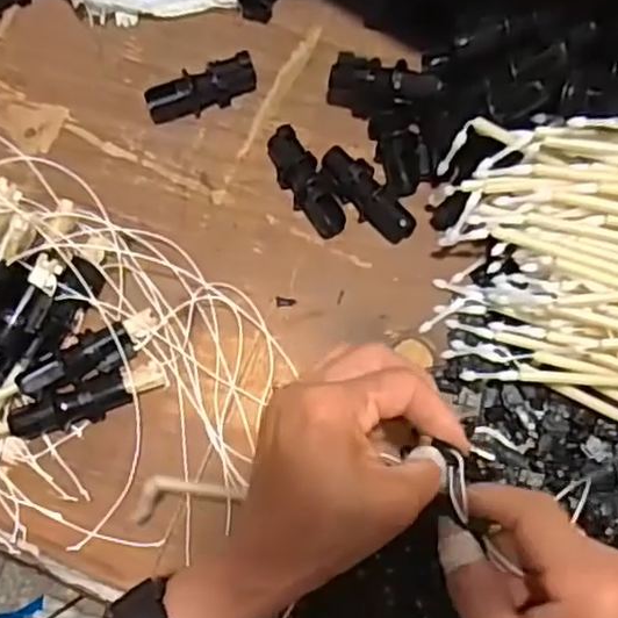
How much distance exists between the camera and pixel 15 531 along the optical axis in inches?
16.08

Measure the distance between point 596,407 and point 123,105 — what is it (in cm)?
33.6

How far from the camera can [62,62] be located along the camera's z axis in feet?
1.66

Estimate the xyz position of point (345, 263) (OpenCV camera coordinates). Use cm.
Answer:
(2.1, -2.5, 46.3)

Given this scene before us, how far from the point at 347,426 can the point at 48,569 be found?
0.694ft

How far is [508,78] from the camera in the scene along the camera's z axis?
0.43m

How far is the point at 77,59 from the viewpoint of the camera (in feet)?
1.65

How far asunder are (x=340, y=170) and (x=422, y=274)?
77mm

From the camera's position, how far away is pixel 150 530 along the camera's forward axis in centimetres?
41.0

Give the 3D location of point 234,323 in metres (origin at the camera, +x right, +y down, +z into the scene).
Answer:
(-0.044, 0.011, 0.446)

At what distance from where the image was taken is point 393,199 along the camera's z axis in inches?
17.86

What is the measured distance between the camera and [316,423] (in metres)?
0.30

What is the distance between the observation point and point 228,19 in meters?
0.52

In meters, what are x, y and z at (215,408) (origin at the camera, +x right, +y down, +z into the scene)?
(-0.054, 0.059, 0.433)

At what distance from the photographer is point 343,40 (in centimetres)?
50.7

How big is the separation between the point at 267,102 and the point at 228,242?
9.5 cm

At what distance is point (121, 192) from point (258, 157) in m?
0.09
